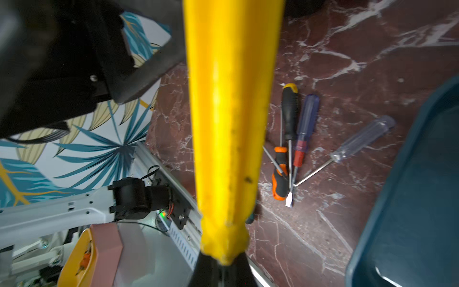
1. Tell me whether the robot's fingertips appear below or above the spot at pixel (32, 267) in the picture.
above
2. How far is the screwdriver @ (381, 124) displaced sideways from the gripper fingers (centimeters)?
18.5 cm right
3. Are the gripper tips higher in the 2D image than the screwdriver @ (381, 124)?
no
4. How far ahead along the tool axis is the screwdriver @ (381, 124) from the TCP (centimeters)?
11.8 cm
